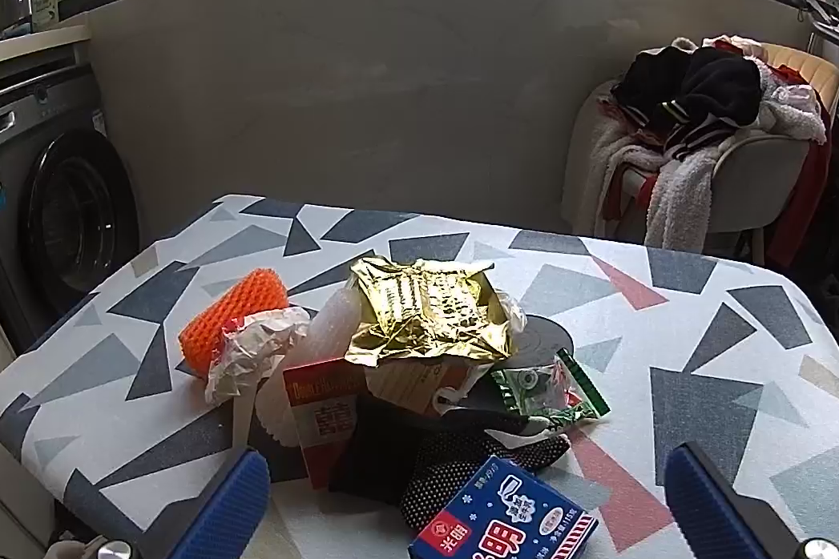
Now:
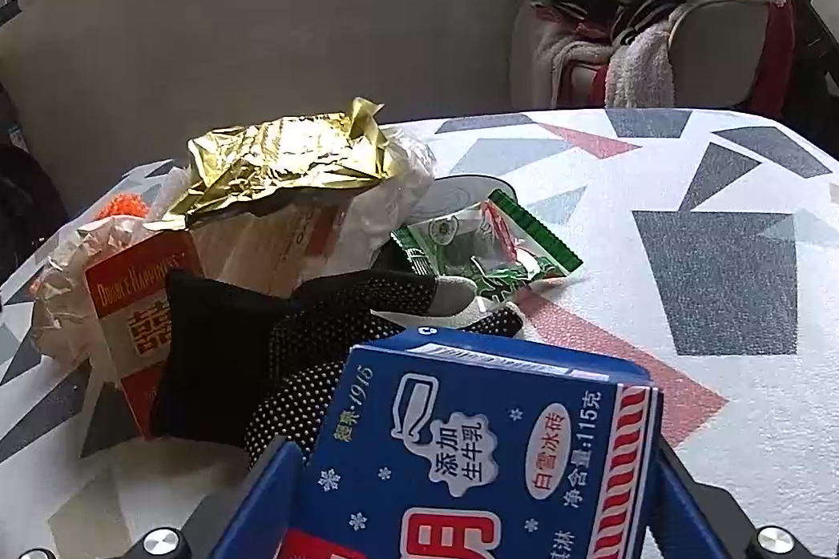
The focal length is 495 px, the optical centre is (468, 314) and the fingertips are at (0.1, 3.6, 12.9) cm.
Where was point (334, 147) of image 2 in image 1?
[473, 318]
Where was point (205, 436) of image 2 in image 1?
[366, 495]
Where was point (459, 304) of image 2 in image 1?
[535, 432]
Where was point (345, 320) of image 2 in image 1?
[471, 438]
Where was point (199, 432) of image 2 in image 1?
[362, 492]
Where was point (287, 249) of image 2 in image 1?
[425, 375]
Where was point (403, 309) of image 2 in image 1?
[503, 430]
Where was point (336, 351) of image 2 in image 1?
[464, 455]
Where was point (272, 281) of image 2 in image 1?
[410, 394]
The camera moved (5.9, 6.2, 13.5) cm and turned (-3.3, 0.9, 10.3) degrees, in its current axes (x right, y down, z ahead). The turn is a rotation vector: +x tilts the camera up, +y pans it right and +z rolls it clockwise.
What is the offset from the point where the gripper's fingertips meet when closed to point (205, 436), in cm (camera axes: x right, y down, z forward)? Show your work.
In image 1: (366, 495)
Lens distortion: too large to triangulate
Depth ≈ 19.0 cm
Right of the camera ≈ -11.5 cm
Down from the camera ≈ 5.4 cm
Offset = (right, down, depth) - fingertips = (-11.5, 5.4, 19.0) - (0.1, 3.6, 12.9) = (-11.6, 1.8, 6.1) cm
Would the fingertips close on that exact spot? no
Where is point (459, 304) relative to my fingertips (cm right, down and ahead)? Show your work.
In image 1: (535, 432)
Lens distortion: small
Without the rotation = (535, 432) rotated by (3.3, -0.9, -10.3) degrees = (544, 389)
Parallax in x = 544 - 459 = 85 px
Pixels from centre = 544 - 468 = 76 px
Depth = (focal length · move right - pixels from centre · move ahead) / parallax = (495 · 5.9 - 76 · 13.5) / 85 = (2920.5 - 1026) / 85 = 1894.5 / 85 = 22.3 cm
Right of the camera = (x - centre x) · depth / focal length = (459 - 468) · 22.3 / 495 = -0.4 cm
Down from the camera = (y - centre y) · depth / focal length = (304 - 314) · 22.3 / 495 = -0.5 cm
Offset = (right, down, depth) - fingertips = (-0.4, -0.5, 22.3) - (0.1, 3.6, 12.9) = (-0.5, -4.1, 9.4) cm
Would the fingertips close on that exact spot? no
